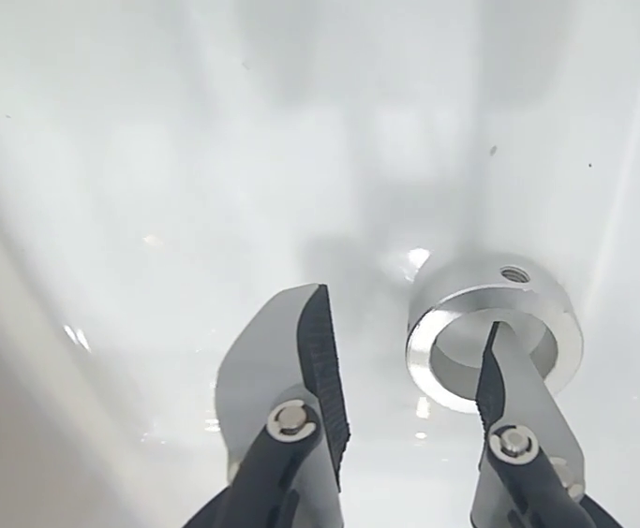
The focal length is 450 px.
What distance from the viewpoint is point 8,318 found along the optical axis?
172 millimetres

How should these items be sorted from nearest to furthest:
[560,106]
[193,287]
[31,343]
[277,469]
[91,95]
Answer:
[277,469]
[560,106]
[91,95]
[193,287]
[31,343]

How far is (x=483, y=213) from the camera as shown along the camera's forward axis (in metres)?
0.117

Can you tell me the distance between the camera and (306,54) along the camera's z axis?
4.28 inches

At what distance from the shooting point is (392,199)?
12.1cm

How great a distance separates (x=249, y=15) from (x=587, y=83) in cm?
7.6

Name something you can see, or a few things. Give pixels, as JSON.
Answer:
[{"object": "silver metal ring", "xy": [443, 382]}, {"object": "clear plastic bin", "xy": [197, 115]}]

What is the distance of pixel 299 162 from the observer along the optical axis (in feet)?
0.399

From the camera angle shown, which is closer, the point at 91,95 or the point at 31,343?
the point at 91,95

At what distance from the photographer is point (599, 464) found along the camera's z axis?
15.4cm

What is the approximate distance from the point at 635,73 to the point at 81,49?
12.6 centimetres

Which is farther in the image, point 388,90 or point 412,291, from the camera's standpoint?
point 412,291

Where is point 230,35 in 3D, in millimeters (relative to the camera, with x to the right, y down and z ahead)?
(-19, -50, 110)

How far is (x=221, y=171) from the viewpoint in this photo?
0.128 metres

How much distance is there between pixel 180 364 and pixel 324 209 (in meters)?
0.084

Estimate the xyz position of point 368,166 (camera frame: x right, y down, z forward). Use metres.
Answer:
(0.013, -0.025, 0.118)

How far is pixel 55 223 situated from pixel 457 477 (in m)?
0.170

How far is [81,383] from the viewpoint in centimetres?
18.4
